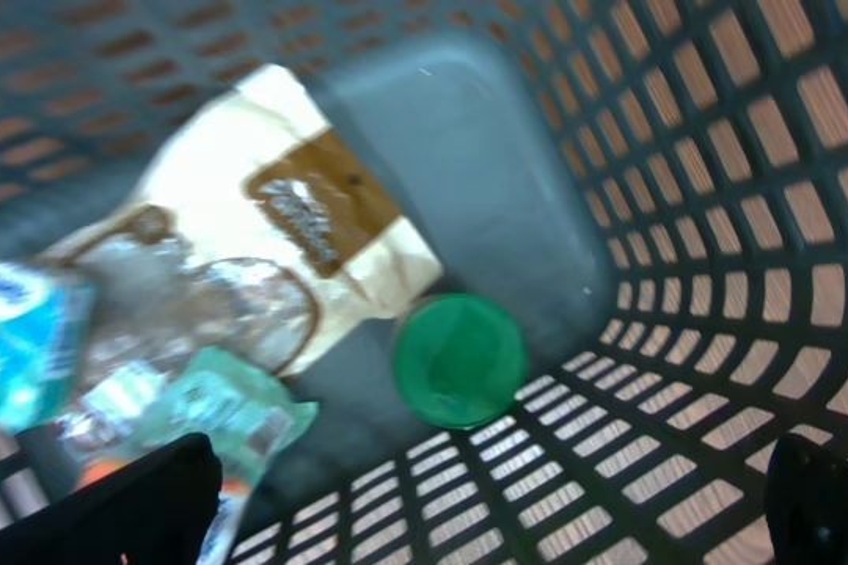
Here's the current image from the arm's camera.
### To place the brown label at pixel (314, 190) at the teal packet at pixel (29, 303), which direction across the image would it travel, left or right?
left

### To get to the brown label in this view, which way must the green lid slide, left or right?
left

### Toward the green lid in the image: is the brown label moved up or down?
down

